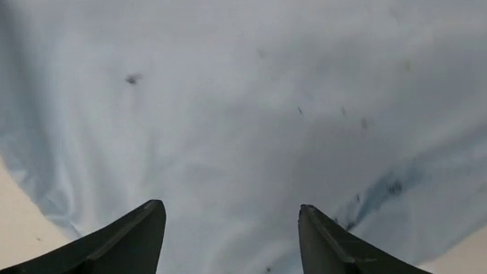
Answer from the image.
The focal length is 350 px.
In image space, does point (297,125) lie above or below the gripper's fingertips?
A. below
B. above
B
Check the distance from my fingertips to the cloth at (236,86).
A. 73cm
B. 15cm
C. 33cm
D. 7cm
B
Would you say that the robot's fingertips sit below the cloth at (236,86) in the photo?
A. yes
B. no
A
